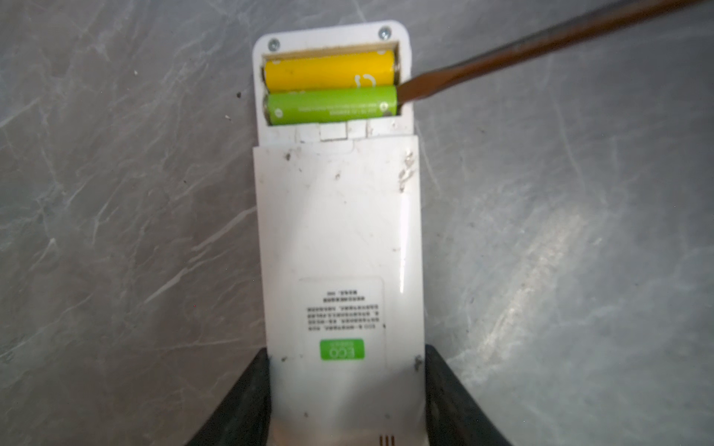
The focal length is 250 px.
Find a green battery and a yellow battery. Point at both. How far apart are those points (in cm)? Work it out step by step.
Green battery: at (321, 106), depth ≈ 8.1 cm
Yellow battery: at (358, 70), depth ≈ 8.2 cm
Gap across the image ≈ 1.7 cm
Depth gap = 8.2 - 8.1 = 0.1 cm
Distance = sqrt(gap across the image^2 + depth gap^2) = sqrt(1.7^2 + 0.1^2) = 1.7 cm
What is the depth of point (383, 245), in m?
0.081
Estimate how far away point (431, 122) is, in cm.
9.1
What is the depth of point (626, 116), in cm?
7.8
